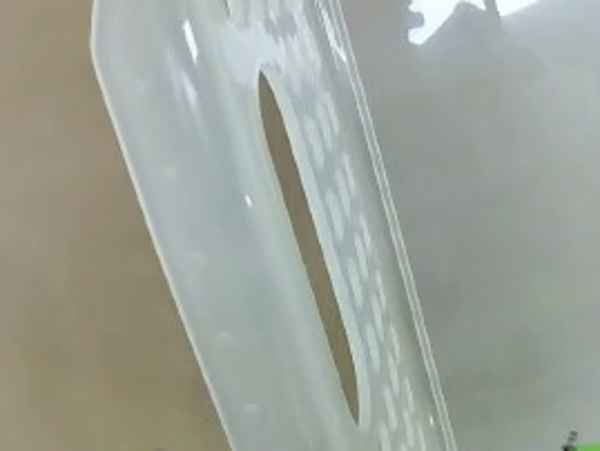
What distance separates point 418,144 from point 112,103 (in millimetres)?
85

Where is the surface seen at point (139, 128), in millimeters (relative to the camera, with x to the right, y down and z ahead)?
(-17, -10, 86)

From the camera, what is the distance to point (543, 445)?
0.579ft

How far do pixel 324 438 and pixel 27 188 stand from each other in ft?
0.320

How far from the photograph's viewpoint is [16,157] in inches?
6.54

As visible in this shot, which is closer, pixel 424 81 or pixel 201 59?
pixel 201 59

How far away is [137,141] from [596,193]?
105 millimetres

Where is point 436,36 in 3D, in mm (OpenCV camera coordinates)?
(26, -36, 150)

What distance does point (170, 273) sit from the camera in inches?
3.54

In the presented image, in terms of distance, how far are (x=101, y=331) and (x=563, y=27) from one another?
0.386 feet

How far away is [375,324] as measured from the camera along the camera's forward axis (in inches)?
6.05

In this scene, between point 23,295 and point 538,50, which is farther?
point 23,295

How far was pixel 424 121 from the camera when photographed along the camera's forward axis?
156mm

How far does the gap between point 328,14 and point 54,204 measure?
7.1 centimetres

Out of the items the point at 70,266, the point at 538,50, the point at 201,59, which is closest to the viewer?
the point at 201,59

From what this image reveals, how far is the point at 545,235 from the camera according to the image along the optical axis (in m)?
0.161

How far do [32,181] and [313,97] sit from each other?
0.067 metres

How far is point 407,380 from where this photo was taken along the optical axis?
0.166 metres

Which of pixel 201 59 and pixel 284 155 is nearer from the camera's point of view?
pixel 201 59

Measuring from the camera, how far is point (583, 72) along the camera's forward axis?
150 mm

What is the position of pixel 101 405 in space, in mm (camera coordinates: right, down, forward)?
(-47, 42, 184)

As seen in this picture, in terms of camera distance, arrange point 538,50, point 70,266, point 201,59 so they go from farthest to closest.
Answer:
1. point 70,266
2. point 538,50
3. point 201,59

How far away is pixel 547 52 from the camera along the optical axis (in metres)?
0.149
